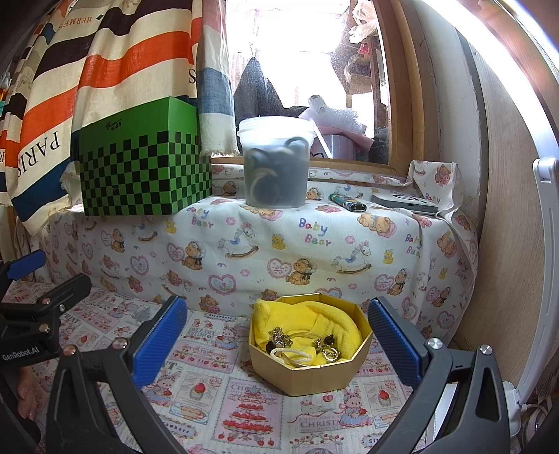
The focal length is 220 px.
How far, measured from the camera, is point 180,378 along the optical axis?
0.519 feet

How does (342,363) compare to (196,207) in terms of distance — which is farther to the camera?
(196,207)

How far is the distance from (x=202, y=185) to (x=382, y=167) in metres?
0.314

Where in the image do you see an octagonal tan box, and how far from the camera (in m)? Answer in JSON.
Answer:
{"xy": [311, 370], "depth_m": 0.141}

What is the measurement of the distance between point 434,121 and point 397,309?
0.332 metres

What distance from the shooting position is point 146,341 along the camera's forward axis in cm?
6.4

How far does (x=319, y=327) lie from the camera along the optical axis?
0.737 feet

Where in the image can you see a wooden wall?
(507, 210)

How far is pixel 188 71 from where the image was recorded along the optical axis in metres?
0.269

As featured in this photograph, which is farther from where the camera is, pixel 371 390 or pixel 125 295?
pixel 125 295

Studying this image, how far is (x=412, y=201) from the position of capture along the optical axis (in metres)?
0.249

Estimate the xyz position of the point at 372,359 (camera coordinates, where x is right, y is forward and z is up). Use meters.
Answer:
(0.105, 0.193, -0.139)

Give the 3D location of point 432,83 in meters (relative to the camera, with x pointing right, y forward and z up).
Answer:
(0.294, 0.248, 0.289)

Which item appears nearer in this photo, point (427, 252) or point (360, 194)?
point (427, 252)

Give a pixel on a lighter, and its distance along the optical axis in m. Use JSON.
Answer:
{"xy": [348, 203], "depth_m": 0.247}

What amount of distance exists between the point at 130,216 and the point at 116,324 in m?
0.150

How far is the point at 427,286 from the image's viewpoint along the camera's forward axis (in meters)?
0.238

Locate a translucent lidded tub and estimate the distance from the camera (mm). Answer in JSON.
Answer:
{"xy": [276, 162], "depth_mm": 226}

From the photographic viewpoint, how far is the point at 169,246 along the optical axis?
0.808 feet

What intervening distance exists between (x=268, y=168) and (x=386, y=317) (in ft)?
0.633

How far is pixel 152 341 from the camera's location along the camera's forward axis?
6.7cm
